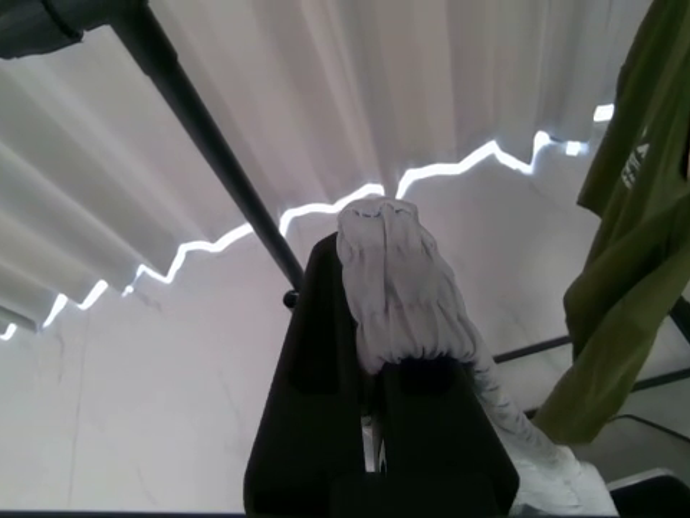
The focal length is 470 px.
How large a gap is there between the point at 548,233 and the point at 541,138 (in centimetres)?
32.7

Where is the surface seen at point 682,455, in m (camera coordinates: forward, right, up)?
(0.806, 0.557, -0.326)

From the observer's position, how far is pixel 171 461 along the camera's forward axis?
1228mm

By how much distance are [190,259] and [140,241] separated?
7.08 inches

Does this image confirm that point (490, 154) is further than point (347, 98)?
Yes

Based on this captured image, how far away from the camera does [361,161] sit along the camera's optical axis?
4.518 ft

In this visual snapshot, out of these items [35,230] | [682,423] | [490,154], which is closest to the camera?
[682,423]

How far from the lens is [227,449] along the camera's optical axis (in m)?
1.213

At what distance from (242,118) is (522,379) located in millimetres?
939

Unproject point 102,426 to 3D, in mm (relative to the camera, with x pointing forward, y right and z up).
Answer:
(1322, -720, -499)

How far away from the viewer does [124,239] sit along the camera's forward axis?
1.391m

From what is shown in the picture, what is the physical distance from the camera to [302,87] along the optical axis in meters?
1.115

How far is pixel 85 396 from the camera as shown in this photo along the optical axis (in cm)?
138.2

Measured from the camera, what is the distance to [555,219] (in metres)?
1.333

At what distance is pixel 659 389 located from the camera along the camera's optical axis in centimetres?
107.3

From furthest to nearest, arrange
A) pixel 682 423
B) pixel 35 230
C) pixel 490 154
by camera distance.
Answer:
pixel 490 154, pixel 35 230, pixel 682 423

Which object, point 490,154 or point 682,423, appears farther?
point 490,154

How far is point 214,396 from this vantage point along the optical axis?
50.97 inches

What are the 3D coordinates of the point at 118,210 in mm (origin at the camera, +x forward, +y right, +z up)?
(1309, -661, 140)

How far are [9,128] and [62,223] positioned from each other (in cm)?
34.4

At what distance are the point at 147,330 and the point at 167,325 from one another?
7.2cm

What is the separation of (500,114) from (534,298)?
0.534 m

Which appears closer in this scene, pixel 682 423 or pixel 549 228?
pixel 682 423
